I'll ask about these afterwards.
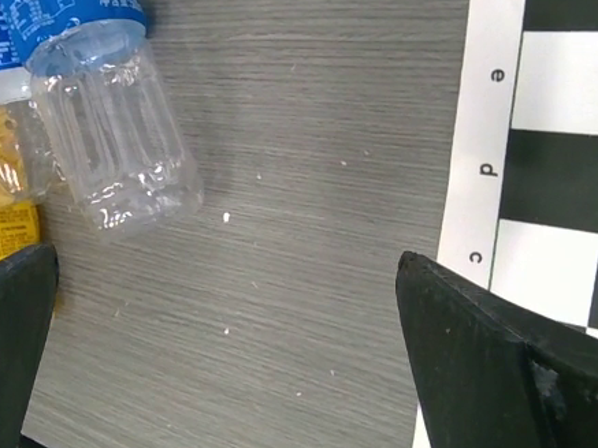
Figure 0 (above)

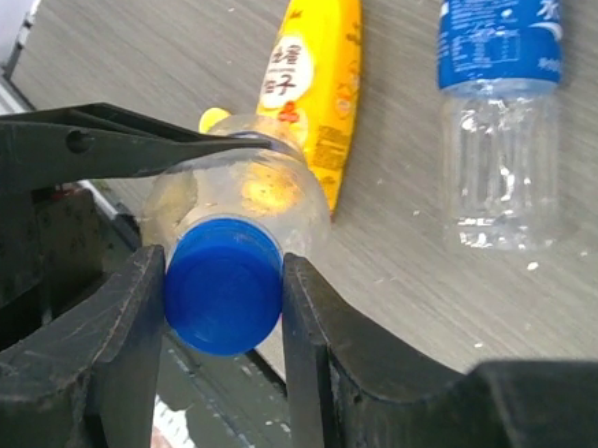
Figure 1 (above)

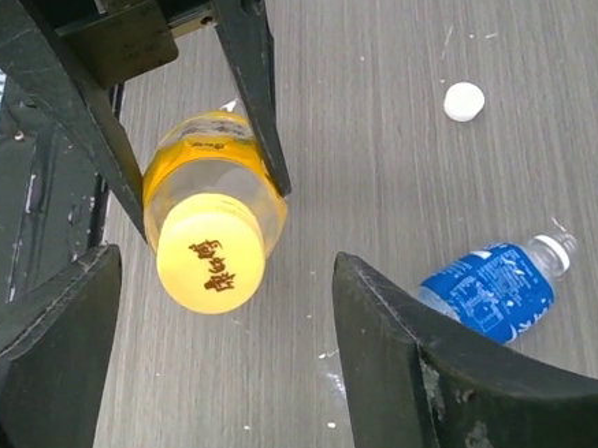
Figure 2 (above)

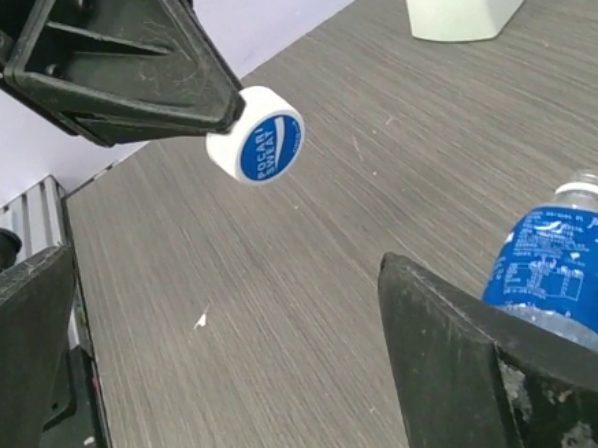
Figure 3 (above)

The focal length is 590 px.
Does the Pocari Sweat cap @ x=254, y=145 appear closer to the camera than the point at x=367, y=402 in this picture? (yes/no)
Yes
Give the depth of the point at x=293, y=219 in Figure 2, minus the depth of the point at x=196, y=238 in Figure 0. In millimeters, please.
176
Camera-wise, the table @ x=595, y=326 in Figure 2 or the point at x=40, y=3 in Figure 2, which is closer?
point at x=40, y=3 in Figure 2
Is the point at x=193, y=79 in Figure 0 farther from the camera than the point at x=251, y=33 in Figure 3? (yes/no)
No
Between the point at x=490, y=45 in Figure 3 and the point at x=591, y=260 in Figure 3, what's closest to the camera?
point at x=591, y=260 in Figure 3
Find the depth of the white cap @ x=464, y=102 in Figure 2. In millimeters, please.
518
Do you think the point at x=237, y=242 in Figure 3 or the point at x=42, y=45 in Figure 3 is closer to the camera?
point at x=42, y=45 in Figure 3
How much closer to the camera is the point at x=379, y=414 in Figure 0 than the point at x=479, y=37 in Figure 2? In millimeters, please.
262
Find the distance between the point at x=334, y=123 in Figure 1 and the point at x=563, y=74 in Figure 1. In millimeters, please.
142
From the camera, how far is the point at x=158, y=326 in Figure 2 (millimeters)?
463
